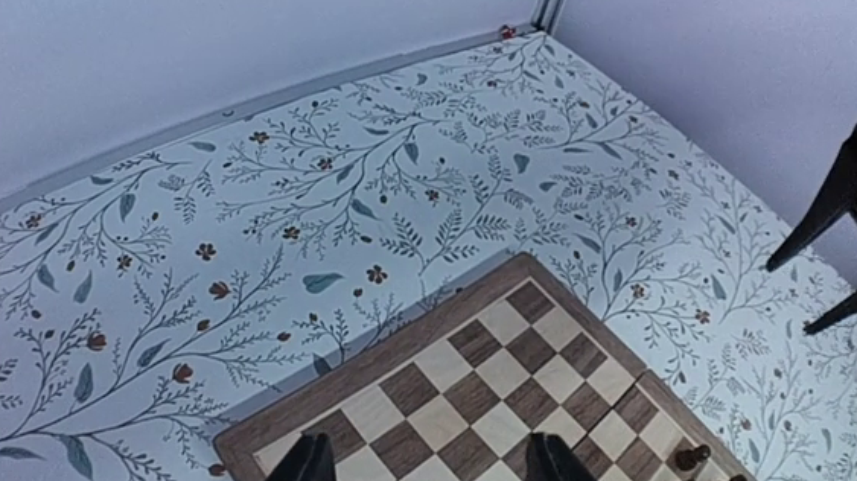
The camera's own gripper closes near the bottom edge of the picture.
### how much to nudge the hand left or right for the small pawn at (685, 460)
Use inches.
7.3 in to the right.

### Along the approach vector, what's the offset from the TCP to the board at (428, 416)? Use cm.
Approximately 16.2 cm.

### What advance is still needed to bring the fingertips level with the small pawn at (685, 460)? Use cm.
Looks like 13.6 cm.

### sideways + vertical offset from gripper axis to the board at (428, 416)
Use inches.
Move 0.1 in to the left and 7.0 in down.

